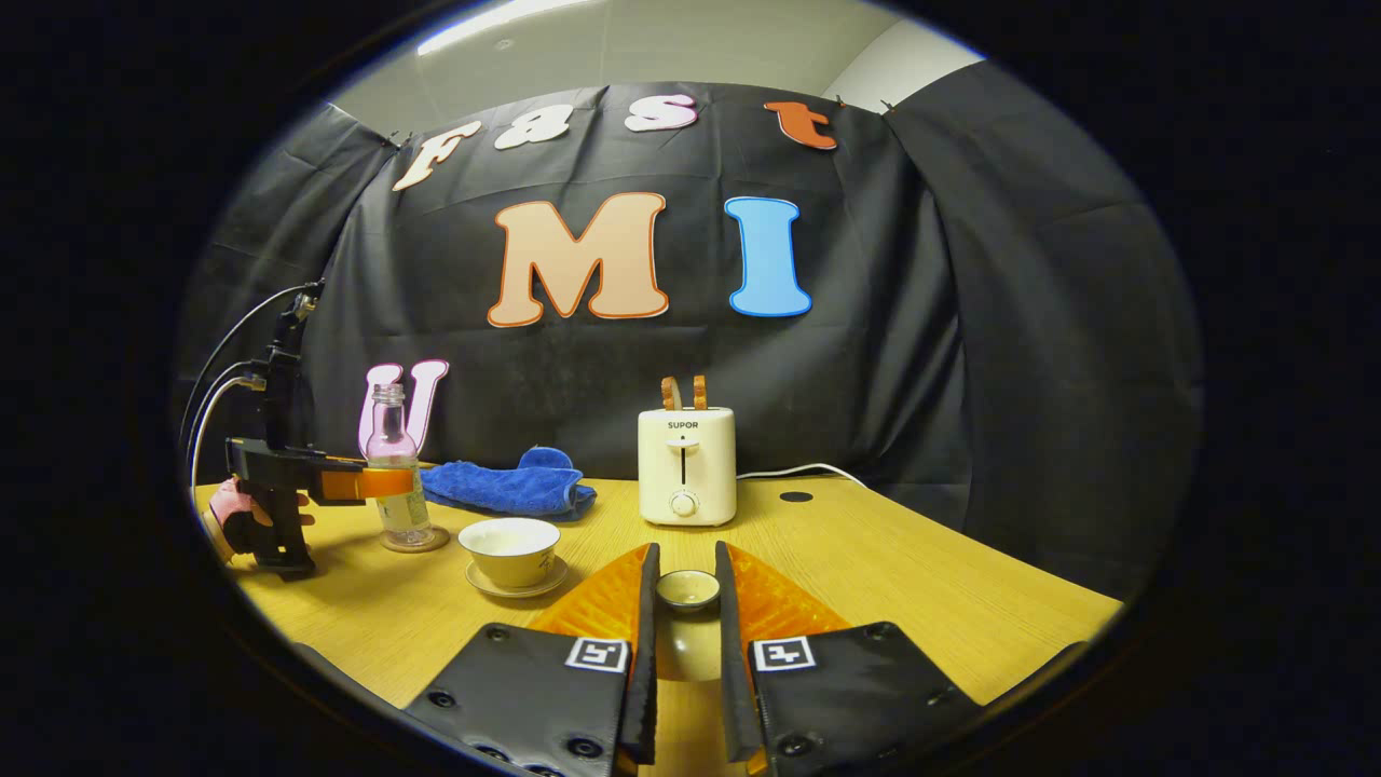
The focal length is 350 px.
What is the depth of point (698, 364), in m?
0.697
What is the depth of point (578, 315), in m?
0.677
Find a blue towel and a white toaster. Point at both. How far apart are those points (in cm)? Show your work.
Blue towel: pixel (534, 489), depth: about 46.1 cm
White toaster: pixel (687, 467), depth: about 43.1 cm
Difference in the image plane: about 23.5 cm
Depth difference = 46.1 - 43.1 = 3.0 cm
Distance = sqrt(difference in the image plane^2 + depth difference^2) = sqrt(23.5^2 + 3.0^2) = 23.7 cm
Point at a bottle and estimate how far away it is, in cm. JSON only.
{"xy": [400, 449], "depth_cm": 27.6}
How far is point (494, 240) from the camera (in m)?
0.648
